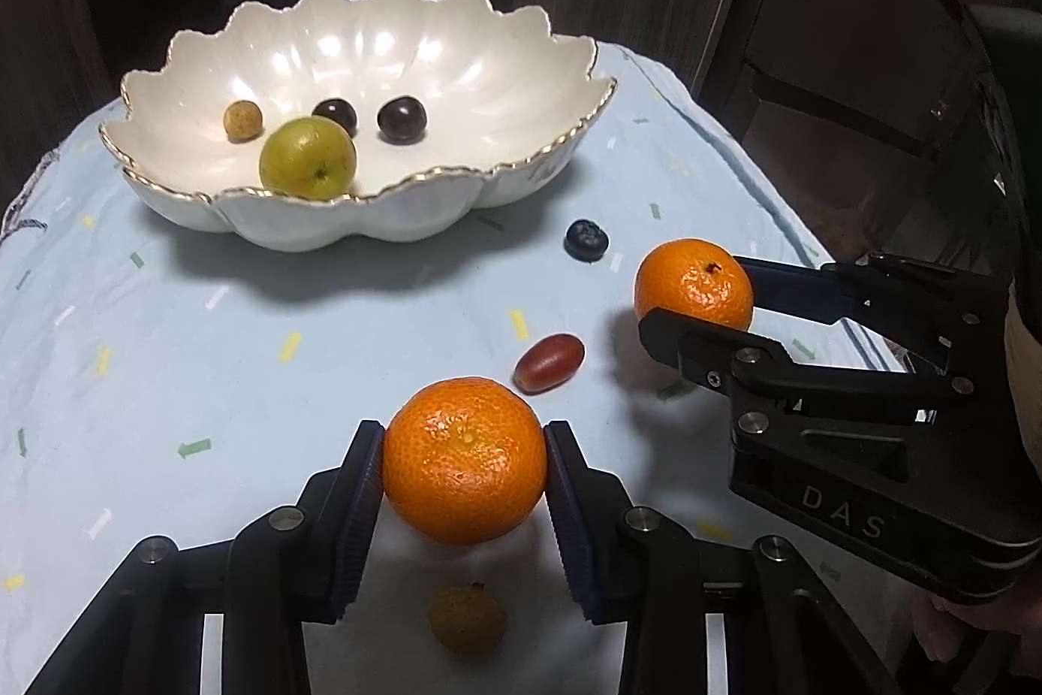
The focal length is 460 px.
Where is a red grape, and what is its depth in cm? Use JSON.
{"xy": [549, 362], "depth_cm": 17.1}
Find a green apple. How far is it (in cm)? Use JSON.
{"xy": [308, 158], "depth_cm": 19.0}
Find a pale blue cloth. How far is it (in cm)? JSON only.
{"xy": [167, 374], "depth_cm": 16.7}
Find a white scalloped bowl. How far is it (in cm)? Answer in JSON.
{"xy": [507, 52], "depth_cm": 28.8}
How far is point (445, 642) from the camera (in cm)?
10.8
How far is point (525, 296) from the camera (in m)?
0.204
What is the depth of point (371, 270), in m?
0.208
